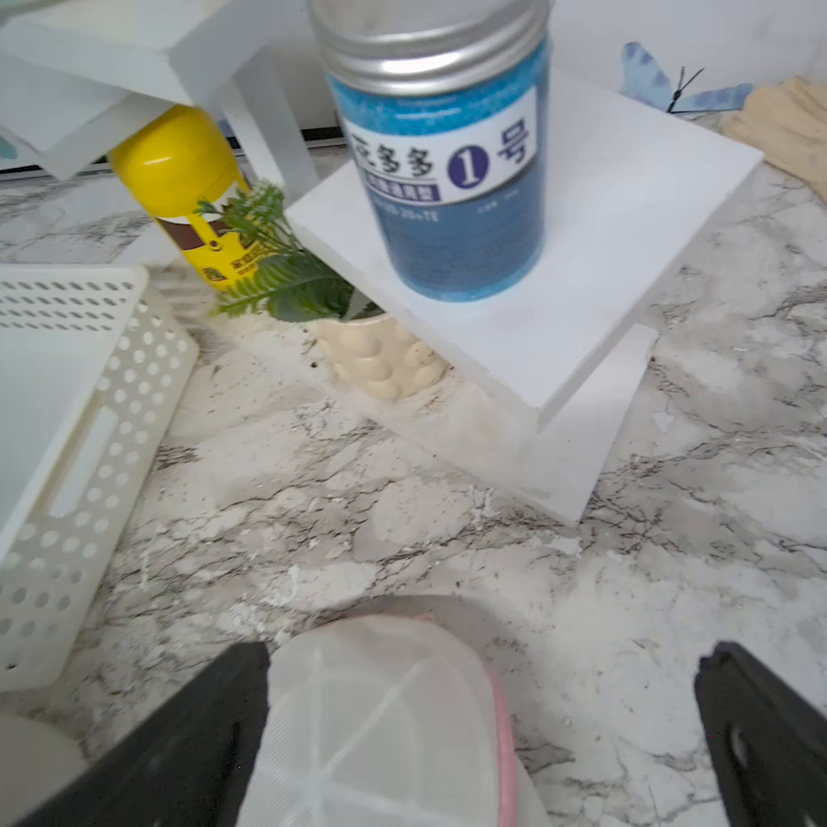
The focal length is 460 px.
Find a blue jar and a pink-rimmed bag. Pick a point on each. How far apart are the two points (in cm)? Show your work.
Blue jar: at (443, 178), depth ≈ 12.8 cm
Pink-rimmed bag: at (379, 731), depth ≈ 20.7 cm
Offset across the image ≈ 19.7 cm
Depth offset = 20.7 - 12.8 = 7.9 cm
Total distance = √(offset across the image² + depth offset²) = √(19.7² + 7.9²) = 21.2 cm
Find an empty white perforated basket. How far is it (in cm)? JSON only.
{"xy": [92, 444], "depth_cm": 29.1}
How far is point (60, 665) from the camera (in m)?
0.276
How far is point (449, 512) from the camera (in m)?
0.306
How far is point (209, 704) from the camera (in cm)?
7.8
